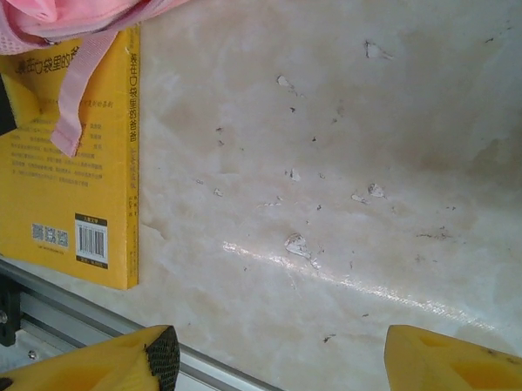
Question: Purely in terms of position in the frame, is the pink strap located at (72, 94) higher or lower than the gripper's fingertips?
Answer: Higher.

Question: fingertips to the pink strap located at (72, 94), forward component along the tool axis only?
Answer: Roughly 18.2 centimetres.

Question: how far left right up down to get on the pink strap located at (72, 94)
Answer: Left: 14.5 centimetres, up: 4.4 centimetres.

